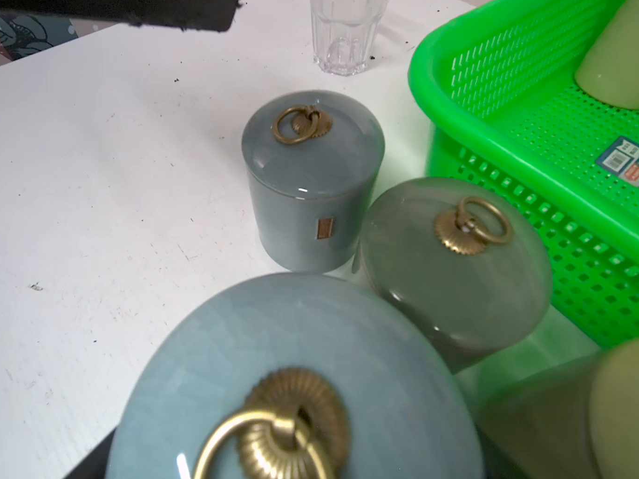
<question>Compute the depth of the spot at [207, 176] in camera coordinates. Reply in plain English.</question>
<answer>26.6 centimetres from the camera.</answer>
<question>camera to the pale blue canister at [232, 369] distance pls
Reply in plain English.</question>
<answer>Roughly 6.4 centimetres from the viewpoint.</answer>
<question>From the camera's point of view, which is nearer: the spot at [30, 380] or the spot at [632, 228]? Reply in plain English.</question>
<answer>Going with the spot at [632, 228].</answer>
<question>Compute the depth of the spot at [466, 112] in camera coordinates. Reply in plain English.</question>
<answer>Roughly 16.9 centimetres from the viewpoint.</answer>
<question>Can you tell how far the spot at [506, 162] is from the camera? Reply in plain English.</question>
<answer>Close to 15.8 centimetres.</answer>
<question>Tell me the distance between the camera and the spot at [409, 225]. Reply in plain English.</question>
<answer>Somewhere near 13.9 centimetres.</answer>
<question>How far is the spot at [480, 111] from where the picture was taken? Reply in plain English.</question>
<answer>Its depth is about 28.2 centimetres.</answer>
